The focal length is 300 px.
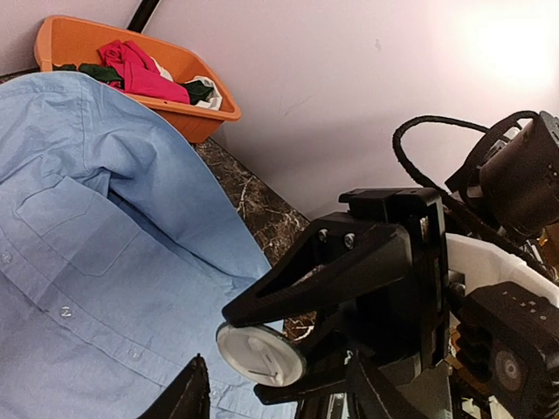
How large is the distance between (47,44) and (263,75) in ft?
1.499

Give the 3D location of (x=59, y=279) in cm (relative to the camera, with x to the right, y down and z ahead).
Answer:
(-21.8, 7.0, 24.8)

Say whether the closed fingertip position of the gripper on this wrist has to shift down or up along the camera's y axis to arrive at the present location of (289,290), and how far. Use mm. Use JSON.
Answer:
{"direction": "up", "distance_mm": 23}

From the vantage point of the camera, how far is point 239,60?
63.3 centimetres

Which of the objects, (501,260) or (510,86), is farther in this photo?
(510,86)

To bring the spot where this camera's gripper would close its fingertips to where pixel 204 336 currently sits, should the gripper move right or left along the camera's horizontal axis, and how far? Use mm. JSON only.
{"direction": "left", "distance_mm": 78}

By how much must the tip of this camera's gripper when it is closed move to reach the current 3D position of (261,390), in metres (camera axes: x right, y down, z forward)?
(-0.007, 0.030, 0.031)

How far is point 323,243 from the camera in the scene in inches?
5.89

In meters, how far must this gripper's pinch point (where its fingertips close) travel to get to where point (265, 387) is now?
0.044

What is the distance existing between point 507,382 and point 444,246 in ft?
0.233

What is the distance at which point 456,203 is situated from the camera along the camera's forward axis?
0.524 ft

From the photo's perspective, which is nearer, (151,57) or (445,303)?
(445,303)

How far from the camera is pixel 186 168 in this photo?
36.6 centimetres

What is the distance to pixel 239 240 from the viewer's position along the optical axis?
1.304 feet

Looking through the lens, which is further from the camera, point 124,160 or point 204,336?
point 124,160

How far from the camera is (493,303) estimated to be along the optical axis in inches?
3.14

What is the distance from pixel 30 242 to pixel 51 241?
0.025m

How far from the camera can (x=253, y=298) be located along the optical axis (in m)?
0.121

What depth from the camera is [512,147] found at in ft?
0.428

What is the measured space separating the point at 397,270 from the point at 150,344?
26.6cm

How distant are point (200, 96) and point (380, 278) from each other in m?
0.547

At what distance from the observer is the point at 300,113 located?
0.655 m

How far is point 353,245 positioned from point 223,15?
0.678 metres

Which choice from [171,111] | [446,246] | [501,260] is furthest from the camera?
[171,111]

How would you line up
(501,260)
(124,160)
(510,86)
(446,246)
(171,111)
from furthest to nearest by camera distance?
(510,86), (171,111), (124,160), (446,246), (501,260)

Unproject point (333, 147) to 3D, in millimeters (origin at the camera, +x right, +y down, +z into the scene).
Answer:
(140, -147, 670)

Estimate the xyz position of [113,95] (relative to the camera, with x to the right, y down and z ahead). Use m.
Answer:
(-0.196, -0.142, 0.314)
